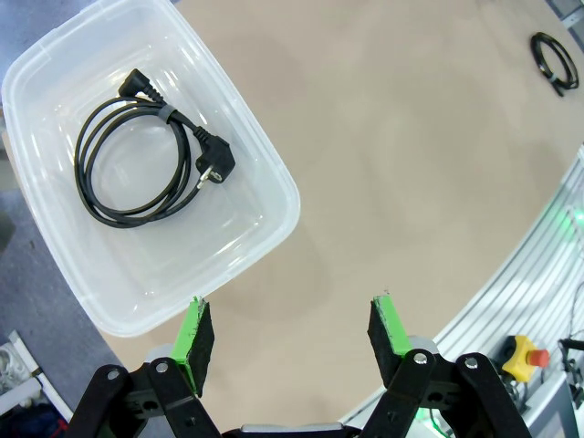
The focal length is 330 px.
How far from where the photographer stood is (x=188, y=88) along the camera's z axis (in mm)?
373

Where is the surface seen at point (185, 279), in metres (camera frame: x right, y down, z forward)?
(-0.118, 0.061, 0.355)

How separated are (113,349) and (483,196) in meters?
0.54

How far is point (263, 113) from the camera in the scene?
0.39m

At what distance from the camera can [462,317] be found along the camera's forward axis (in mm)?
567

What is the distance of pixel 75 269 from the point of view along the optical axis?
240 millimetres

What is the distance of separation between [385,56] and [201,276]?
1.290ft

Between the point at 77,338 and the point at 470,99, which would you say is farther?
the point at 77,338

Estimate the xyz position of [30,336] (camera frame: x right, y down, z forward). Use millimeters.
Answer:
(-1144, 488, 1073)

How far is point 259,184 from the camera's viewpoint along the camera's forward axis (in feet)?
1.24

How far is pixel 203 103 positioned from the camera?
1.238 ft

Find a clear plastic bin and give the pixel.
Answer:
(220,237)

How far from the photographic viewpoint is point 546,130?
471 mm

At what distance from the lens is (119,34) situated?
313 mm

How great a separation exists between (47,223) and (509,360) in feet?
2.52

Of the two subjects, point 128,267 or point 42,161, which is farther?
point 128,267

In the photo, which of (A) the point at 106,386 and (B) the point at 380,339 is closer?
(A) the point at 106,386

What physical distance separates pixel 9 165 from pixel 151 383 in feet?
5.52
